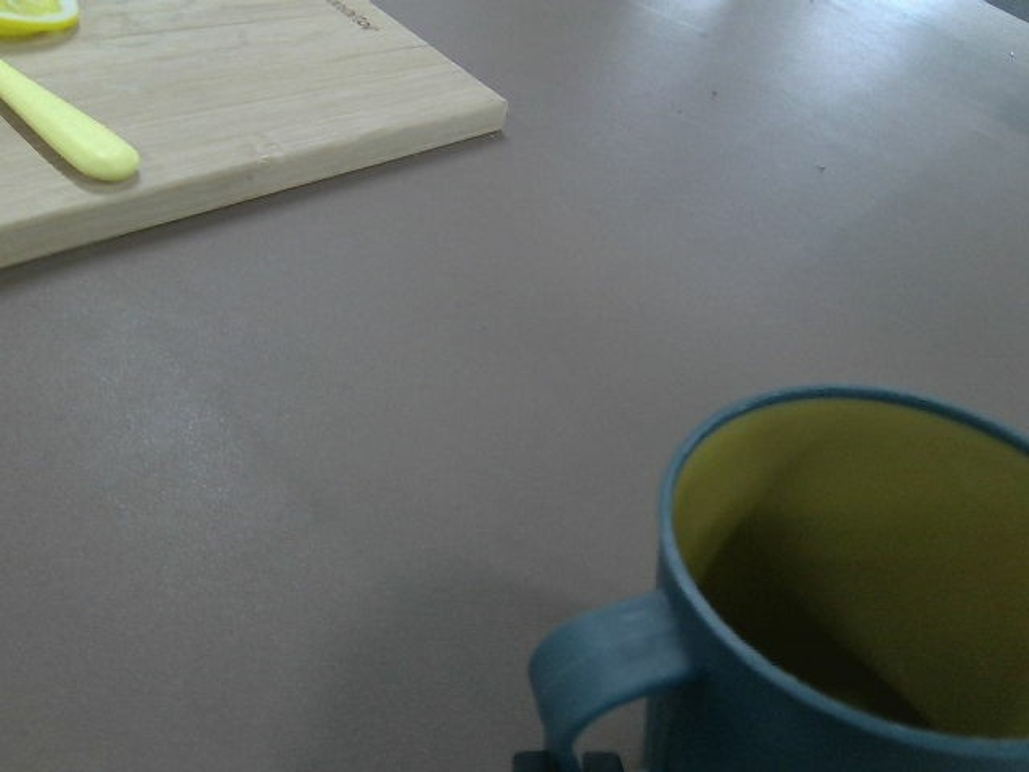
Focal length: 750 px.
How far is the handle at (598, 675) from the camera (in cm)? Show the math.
True span ≈ 3.0 cm
Endpoints: (542, 721), (673, 615)
Span in the image = √((673 − 542)² + (721 − 615)²) = 169 px
Depth = focal length × true span / span in the image = 750 × 3.0 / 169 = 13.3 cm
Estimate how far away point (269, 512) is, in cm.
21.4
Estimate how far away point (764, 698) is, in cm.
11.8
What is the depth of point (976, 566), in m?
0.161
